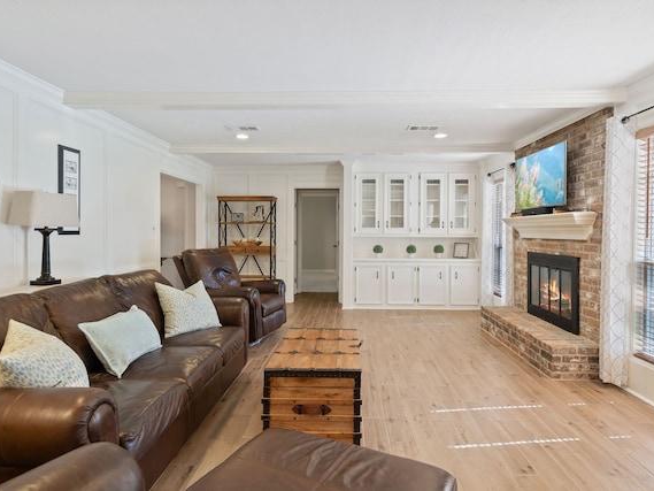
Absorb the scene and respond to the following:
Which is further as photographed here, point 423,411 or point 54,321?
point 423,411

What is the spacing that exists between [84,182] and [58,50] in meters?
1.35

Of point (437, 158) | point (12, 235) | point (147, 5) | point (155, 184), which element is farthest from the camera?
point (437, 158)

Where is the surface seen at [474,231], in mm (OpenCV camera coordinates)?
(2393, -224, 6128)

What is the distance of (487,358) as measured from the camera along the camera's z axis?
12.2ft

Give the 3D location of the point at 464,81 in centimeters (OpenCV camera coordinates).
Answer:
(104, -124, 285)

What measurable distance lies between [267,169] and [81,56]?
13.4 feet

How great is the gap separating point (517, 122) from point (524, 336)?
7.05ft

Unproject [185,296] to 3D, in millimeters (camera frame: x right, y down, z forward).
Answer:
(-1112, 399, 3019)

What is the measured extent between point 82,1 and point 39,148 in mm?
1541

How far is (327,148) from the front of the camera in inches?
199

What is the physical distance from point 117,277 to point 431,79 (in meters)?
2.75

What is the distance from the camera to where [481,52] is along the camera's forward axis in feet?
7.81

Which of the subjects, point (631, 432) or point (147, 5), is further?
point (631, 432)

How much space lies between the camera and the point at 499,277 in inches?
225

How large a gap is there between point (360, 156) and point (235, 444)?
454 centimetres

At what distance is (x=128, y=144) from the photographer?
4.19 m

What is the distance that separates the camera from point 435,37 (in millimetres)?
2206

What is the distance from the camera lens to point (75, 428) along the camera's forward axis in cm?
130

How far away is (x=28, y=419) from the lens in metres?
1.32

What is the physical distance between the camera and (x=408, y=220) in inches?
245

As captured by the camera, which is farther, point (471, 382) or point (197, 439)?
point (471, 382)

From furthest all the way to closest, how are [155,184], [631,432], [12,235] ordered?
[155,184] > [12,235] > [631,432]
